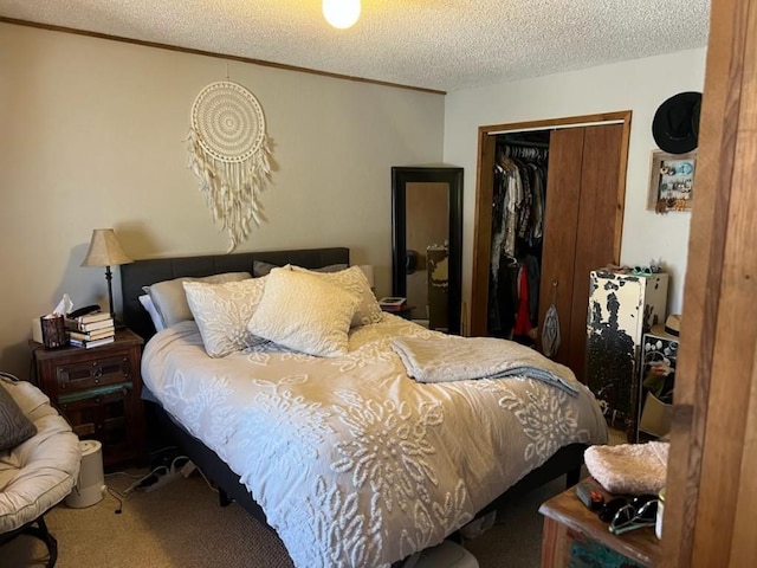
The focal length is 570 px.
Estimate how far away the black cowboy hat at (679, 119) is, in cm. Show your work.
Opposite edges: (678, 93), (678, 154)
True size ≈ 35.8 cm
Apparent size = 154 − 93 = 61 px
Distance from the camera = focal length × true size / apparent size = 570 × 35.8 / 61 = 334.5 cm
